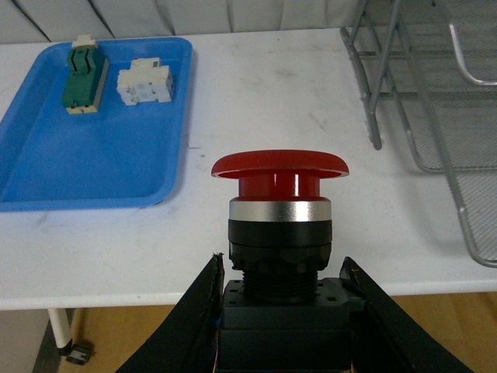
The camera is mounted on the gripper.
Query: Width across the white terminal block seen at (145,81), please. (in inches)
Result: ~3.4in
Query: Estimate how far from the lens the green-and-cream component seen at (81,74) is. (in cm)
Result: ~51.2cm
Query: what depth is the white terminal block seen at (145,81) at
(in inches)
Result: ~18.9in
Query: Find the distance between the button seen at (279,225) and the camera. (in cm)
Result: ~7.6cm
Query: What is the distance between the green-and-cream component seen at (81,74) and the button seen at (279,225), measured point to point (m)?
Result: ~0.558m
